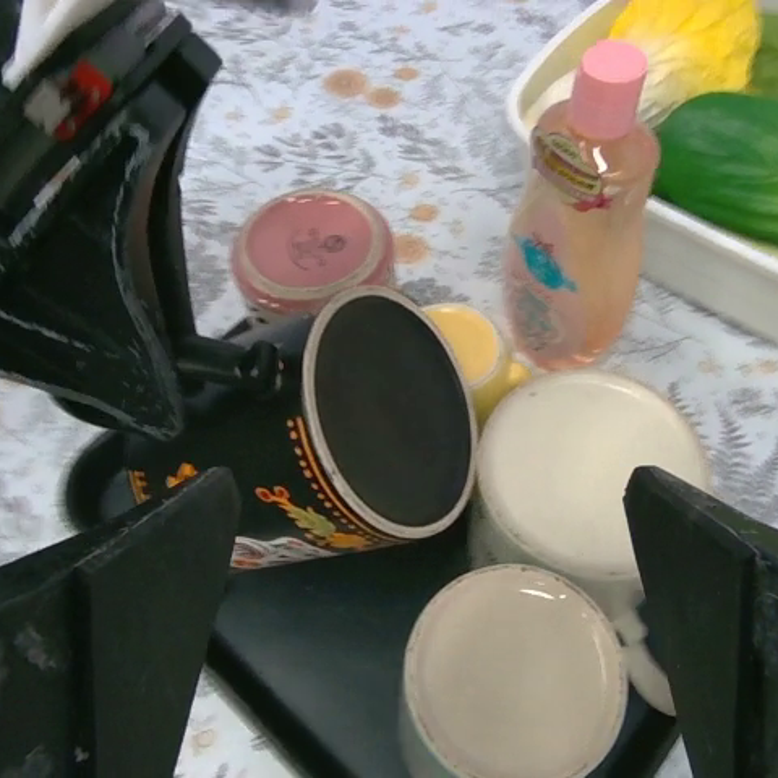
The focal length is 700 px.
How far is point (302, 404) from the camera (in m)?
0.234
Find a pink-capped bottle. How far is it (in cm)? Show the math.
Position in the image: (572, 243)
Endpoints: (524, 193), (642, 216)
Apparent size = √((642 - 524)² + (216 - 193)²) = 120 px
Actual size ≈ 6.0 cm
Depth = focal length · actual size / apparent size = 700 · 6.0 / 120 = 35.0 cm
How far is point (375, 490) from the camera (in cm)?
24.8
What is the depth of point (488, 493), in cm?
29.7
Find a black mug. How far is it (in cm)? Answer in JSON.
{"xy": [344, 453], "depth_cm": 24.3}
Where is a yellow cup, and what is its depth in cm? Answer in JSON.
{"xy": [491, 371], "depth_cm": 33.8}
